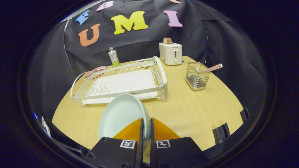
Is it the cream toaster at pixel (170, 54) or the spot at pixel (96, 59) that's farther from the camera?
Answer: That's the spot at pixel (96, 59).
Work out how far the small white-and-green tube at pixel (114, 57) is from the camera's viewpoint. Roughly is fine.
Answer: The camera is 53 centimetres from the small white-and-green tube at pixel (114, 57).
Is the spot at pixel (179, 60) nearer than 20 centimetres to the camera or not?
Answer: No.
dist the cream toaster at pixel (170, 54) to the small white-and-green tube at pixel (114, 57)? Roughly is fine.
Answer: About 41 centimetres.
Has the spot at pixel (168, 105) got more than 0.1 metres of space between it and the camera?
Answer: Yes.
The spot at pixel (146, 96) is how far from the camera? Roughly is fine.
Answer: It's roughly 28 centimetres from the lens.
